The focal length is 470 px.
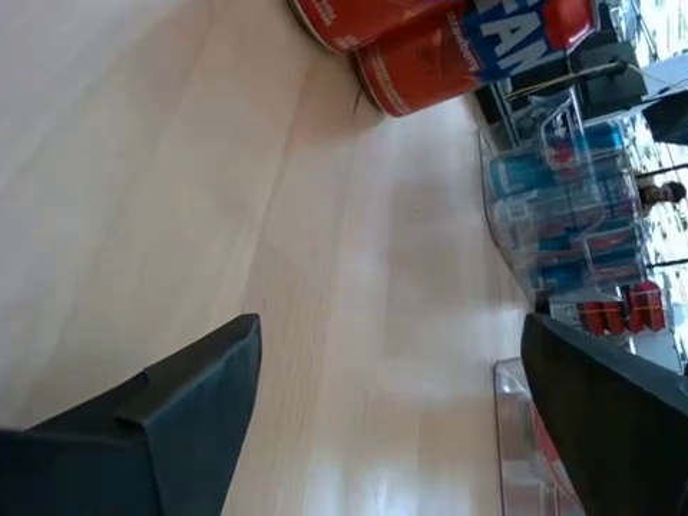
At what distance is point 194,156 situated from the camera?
5.58 inches

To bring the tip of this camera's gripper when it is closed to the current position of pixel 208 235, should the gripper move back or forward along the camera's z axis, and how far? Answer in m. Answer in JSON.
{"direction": "forward", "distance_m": 0.031}

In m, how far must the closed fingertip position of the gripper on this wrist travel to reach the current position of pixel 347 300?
0.096

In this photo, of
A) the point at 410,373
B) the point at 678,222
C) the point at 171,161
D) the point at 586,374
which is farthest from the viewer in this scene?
the point at 678,222

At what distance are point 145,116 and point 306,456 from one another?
0.389ft

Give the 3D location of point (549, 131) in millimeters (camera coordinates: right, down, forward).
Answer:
(229, -141, 514)

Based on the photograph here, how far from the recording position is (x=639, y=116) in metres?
3.375

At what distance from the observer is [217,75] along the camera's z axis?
15.8 cm

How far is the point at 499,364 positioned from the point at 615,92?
12.762ft

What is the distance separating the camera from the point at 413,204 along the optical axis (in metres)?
0.304

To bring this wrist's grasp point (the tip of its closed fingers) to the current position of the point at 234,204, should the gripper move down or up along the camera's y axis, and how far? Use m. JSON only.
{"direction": "up", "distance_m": 0.036}

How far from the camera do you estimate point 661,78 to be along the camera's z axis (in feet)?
11.651

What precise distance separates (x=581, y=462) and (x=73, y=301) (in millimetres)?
110

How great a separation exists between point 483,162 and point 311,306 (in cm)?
40.8

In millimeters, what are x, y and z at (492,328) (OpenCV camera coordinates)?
(132, 63, 414)

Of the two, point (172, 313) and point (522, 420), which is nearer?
point (172, 313)

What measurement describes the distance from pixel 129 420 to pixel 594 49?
4.626 metres

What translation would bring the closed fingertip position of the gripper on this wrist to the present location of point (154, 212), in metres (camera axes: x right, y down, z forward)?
(-0.062, -0.031, 0.015)

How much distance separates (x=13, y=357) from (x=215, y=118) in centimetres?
9.4

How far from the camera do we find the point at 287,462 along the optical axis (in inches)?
5.93

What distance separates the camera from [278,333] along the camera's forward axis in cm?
16.0

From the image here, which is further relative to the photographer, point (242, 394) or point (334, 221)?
point (334, 221)

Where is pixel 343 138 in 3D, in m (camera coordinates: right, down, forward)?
(0.000, -0.060, 0.235)

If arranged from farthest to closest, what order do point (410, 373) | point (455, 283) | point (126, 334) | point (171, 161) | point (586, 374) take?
point (455, 283), point (410, 373), point (171, 161), point (126, 334), point (586, 374)

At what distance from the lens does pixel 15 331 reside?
91 mm

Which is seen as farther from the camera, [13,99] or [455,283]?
[455,283]

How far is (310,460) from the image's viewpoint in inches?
6.33
